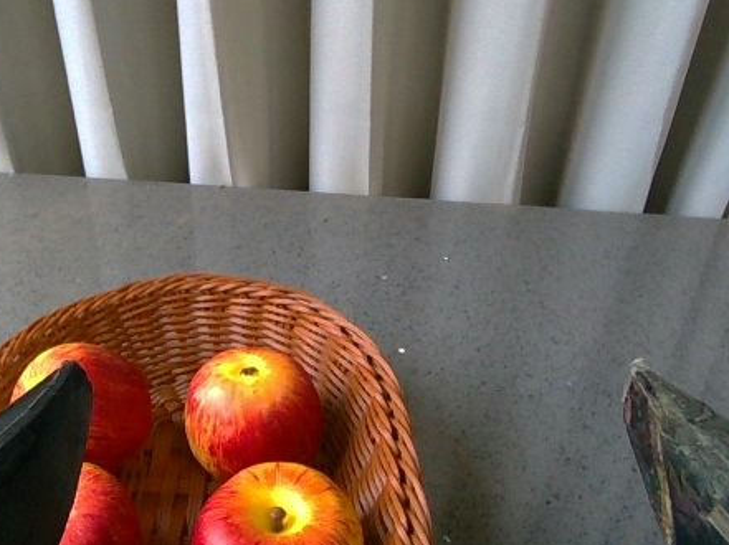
please estimate depth for the apple @ (276, 544)
25.2 centimeters
please estimate depth for the wicker basket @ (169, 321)
42.6 centimeters
Up or down relative to the camera picture to get the arm pointing at the apple @ (276, 544)?
down
how far left-right is the wicker basket relative to the hand
left: 8.7 centimeters
